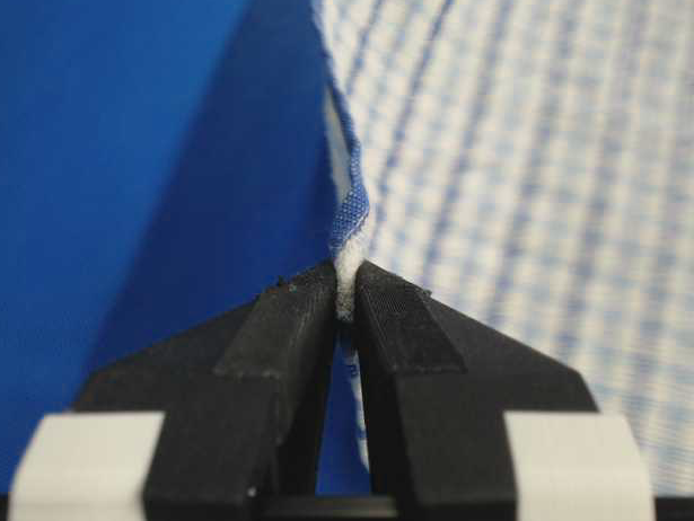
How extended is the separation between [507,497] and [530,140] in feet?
0.705

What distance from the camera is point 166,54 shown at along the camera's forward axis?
285 millimetres

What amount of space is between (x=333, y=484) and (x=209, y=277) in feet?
0.265

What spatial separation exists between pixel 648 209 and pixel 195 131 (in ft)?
0.554

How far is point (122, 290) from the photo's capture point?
24.5cm

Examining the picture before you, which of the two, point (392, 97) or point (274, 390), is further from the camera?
point (392, 97)

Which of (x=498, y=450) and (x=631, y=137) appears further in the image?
(x=631, y=137)

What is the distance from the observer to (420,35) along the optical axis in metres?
0.290

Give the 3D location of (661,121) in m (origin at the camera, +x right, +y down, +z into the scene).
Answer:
(0.121, -0.054, 0.276)

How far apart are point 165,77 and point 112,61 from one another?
0.075 ft

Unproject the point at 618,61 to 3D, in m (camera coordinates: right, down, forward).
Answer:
(0.109, -0.080, 0.288)

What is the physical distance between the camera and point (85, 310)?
0.243 metres

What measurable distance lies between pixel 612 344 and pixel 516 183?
2.56 inches

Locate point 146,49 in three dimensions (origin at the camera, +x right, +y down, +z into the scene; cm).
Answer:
(-8.0, -8.5, 28.5)

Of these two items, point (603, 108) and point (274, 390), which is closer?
point (274, 390)

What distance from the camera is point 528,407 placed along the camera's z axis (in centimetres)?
8.3

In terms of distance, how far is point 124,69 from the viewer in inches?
11.08

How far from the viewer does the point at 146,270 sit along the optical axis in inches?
9.78

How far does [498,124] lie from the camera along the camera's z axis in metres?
0.270

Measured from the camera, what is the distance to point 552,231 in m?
0.250

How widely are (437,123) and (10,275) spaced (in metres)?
0.163
